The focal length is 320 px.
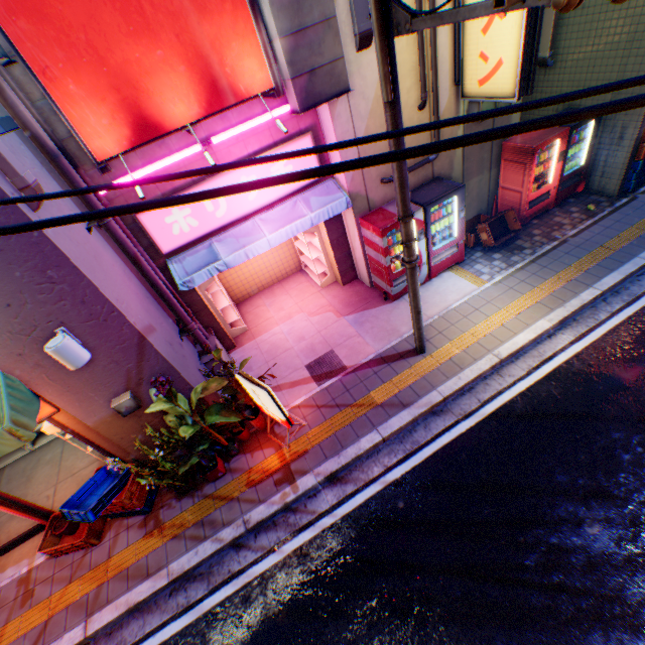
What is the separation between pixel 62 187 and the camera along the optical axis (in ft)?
16.3

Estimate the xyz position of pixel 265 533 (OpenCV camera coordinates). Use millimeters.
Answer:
(-957, 3550, 5422)

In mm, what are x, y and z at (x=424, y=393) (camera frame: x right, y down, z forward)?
(1964, 1364, 6191)

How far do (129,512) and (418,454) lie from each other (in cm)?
545

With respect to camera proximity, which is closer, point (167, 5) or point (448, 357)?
point (167, 5)

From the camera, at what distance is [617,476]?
466 cm

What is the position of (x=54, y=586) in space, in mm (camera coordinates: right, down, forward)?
(-4641, 4571, 5594)

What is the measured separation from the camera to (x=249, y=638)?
179 inches

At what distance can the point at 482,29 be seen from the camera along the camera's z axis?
18.6ft

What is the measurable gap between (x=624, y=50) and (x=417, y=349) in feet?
26.3

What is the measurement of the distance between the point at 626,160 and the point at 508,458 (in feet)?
27.0

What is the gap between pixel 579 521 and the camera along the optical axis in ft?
14.5

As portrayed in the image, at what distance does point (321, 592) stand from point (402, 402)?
10.5 feet

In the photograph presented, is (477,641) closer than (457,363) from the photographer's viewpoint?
Yes

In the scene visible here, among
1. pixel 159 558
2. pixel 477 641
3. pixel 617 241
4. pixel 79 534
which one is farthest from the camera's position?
pixel 617 241

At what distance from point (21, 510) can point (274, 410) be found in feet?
16.7

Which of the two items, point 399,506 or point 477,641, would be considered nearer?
point 477,641

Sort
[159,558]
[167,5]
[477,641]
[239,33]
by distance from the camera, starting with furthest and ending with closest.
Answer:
[159,558] > [239,33] > [167,5] > [477,641]

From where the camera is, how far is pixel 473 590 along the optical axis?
4.25m

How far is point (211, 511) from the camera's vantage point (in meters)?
5.74

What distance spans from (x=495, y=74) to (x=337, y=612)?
359 inches

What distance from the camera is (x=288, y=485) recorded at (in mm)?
5688

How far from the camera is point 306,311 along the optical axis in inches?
351
